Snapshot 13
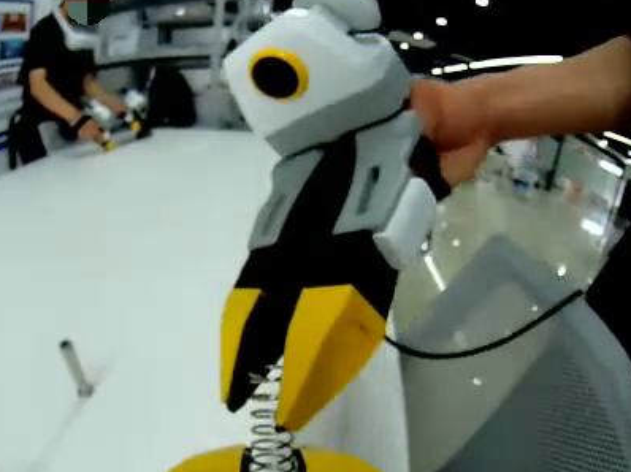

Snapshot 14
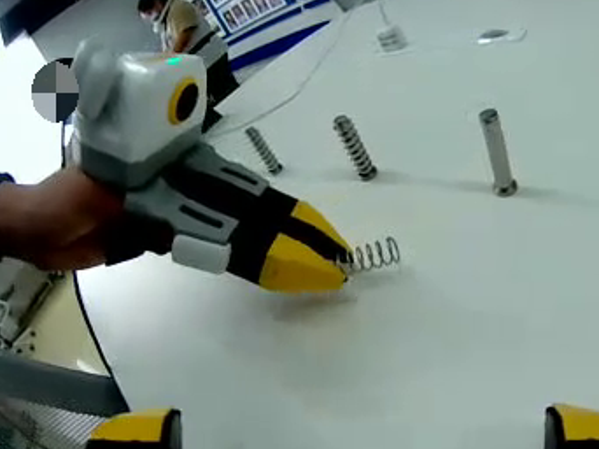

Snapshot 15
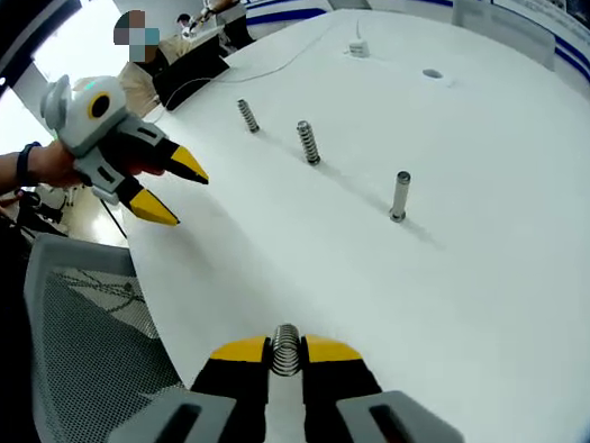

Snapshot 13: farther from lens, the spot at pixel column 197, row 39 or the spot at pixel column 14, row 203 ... spot at pixel column 197, row 39
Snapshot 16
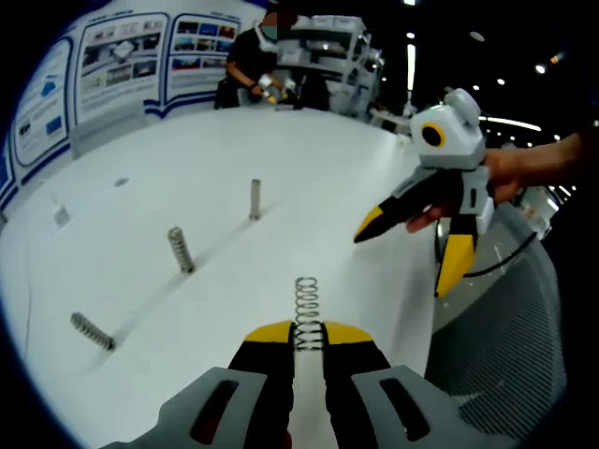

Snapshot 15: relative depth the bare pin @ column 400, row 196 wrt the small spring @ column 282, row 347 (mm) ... 79
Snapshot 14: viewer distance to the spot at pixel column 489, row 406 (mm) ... 128
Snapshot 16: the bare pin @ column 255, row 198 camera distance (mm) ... 251
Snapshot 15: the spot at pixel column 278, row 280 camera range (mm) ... 215
